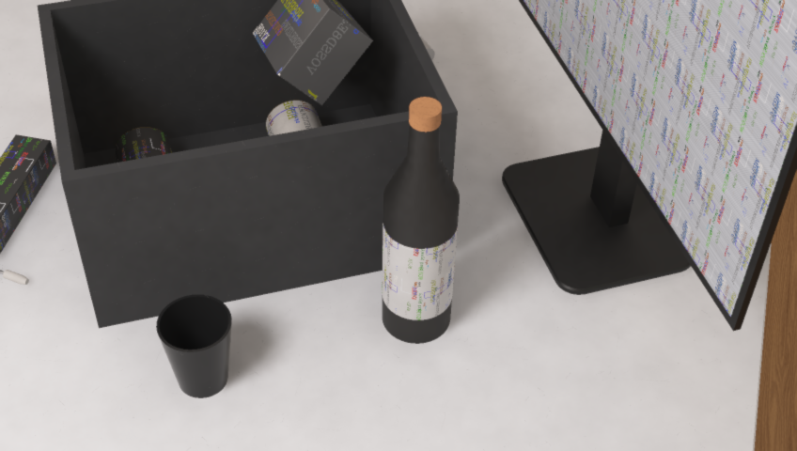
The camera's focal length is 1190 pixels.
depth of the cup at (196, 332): 4.1 feet
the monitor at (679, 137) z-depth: 3.8 feet
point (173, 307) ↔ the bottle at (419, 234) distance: 0.9 feet
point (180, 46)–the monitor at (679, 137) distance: 2.0 feet
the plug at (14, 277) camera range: 4.4 feet
